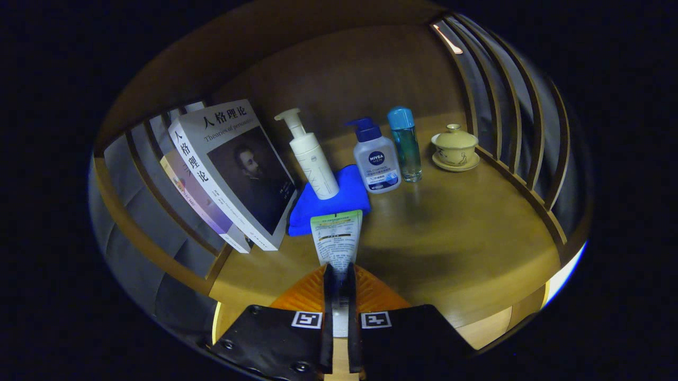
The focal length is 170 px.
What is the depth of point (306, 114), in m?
0.30
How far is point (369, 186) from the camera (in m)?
0.27
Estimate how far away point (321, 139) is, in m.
0.34
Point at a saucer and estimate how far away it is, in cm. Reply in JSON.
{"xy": [457, 168], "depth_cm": 24.4}
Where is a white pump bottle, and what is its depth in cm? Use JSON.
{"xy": [311, 156], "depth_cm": 25.2}
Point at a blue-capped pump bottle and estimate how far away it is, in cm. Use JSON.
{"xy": [376, 159], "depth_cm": 24.0}
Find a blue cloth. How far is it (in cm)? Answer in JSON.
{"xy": [344, 203], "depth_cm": 25.5}
